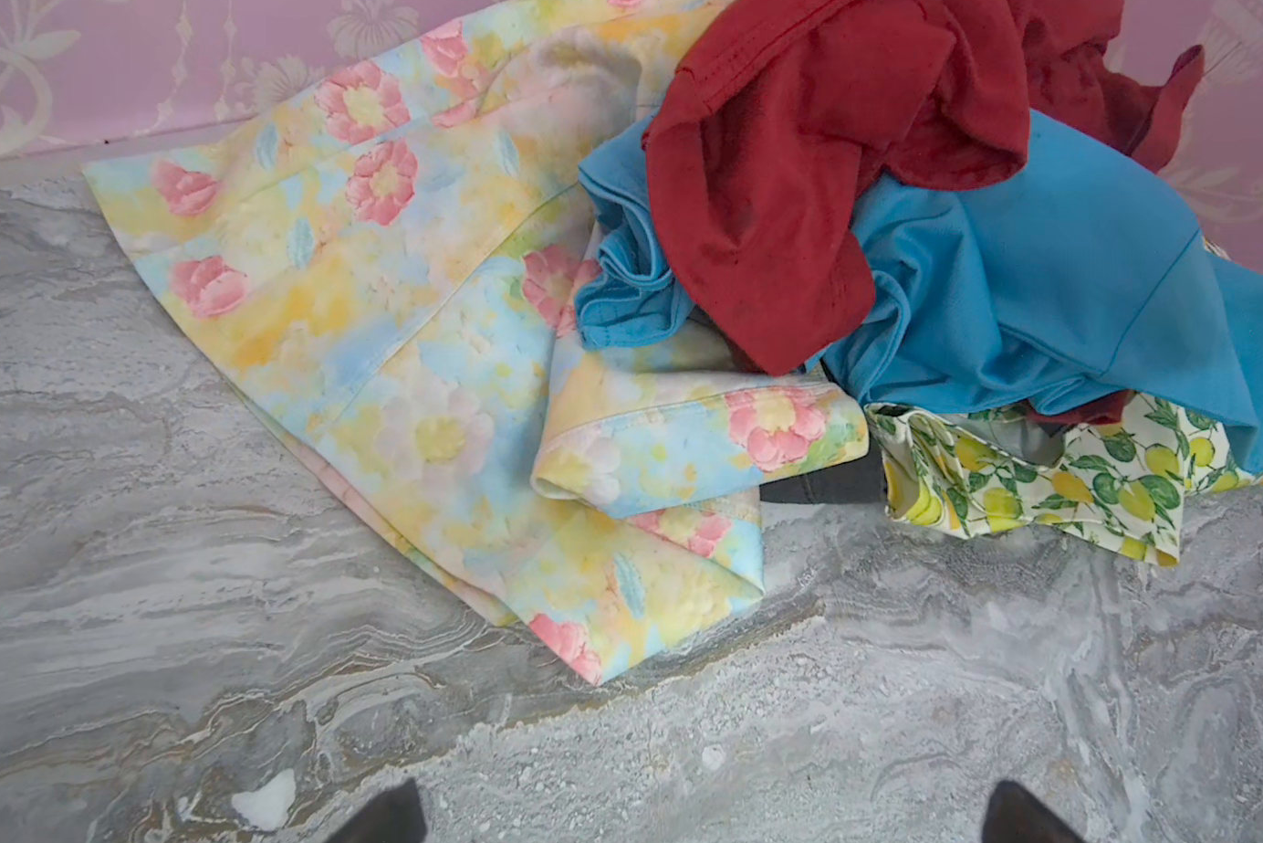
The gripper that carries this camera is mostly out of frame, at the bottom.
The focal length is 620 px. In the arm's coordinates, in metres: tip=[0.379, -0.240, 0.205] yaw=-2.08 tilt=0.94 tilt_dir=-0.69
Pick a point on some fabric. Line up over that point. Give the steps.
Fabric: at (1059, 295)
Where the gripper would land: (588, 800)
Gap right in the picture ~ 0.189 m
Gap up in the picture ~ 0.190 m
Picture right, in the arm's axes = (cos(yaw), sin(yaw)) = (cos(-2.08), sin(-2.08)) = (-0.487, -0.873)
Picture up, in the arm's axes = (-sin(yaw), cos(yaw)) = (0.873, -0.487)
Move = gap right * picture right + gap up * picture up = 0.189 * (-0.487, -0.873) + 0.190 * (0.873, -0.487) = (0.074, -0.258) m
New position = tip + move = (0.379, -0.240) + (0.074, -0.258) = (0.453, -0.498) m
Distance to move = sqrt(0.074**2 + (-0.258)**2) = 0.268 m
Lined up already (within 0.02 m)? 0.268 >= 0.02, so no
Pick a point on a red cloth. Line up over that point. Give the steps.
Red cloth: at (882, 58)
Where the gripper would land: (588, 800)
Gap right in the picture ~ 0.083 m
Gap up in the picture ~ 0.242 m
Picture right, in the arm's axes = (cos(yaw), sin(yaw)) = (cos(-2.08), sin(-2.08)) = (-0.487, -0.873)
Picture up, in the arm's axes = (-sin(yaw), cos(yaw)) = (0.873, -0.487)
Move = gap right * picture right + gap up * picture up = 0.083 * (-0.487, -0.873) + 0.242 * (0.873, -0.487) = (0.171, -0.190) m
New position = tip + move = (0.379, -0.240) + (0.171, -0.190) = (0.550, -0.430) m
Distance to move = sqrt(0.171**2 + (-0.190)**2) = 0.256 m
Lined up already (within 0.02 m)? 0.256 >= 0.02, so no
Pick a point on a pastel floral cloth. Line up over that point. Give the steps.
Pastel floral cloth: at (359, 249)
Where the gripper would land: (588, 800)
Gap right in the picture ~ -0.135 m
Gap up in the picture ~ 0.238 m
Picture right, in the arm's axes = (cos(yaw), sin(yaw)) = (cos(-2.08), sin(-2.08)) = (-0.487, -0.873)
Picture up, in the arm's axes = (-sin(yaw), cos(yaw)) = (0.873, -0.487)
Move = gap right * picture right + gap up * picture up = -0.135 * (-0.487, -0.873) + 0.238 * (0.873, -0.487) = (0.274, 0.002) m
New position = tip + move = (0.379, -0.240) + (0.274, 0.002) = (0.653, -0.238) m
Distance to move = sqrt(0.274**2 + 0.002**2) = 0.274 m
Lined up already (within 0.02 m)? 0.274 >= 0.02, so no
